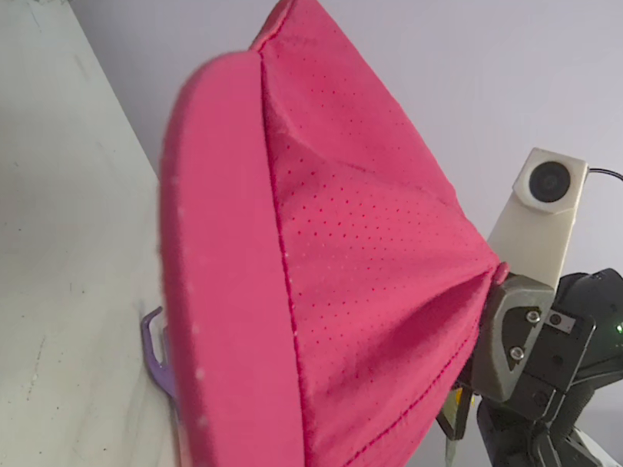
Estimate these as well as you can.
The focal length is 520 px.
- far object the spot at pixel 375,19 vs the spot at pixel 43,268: The spot at pixel 375,19.
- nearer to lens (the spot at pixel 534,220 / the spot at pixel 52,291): The spot at pixel 534,220.
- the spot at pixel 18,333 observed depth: 35.5 cm.
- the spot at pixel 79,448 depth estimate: 35.8 cm.
